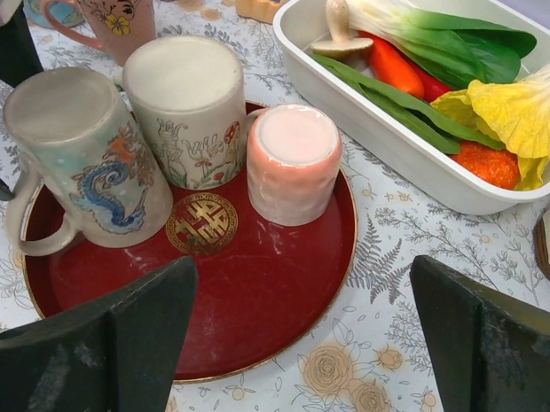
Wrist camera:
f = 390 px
### To make the centring error on the mug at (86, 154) worse, should the camera be rotated right or left?
Right.

### Should someone who says the mug appears right of the gripper in the wrist camera view be corrected?
Yes.

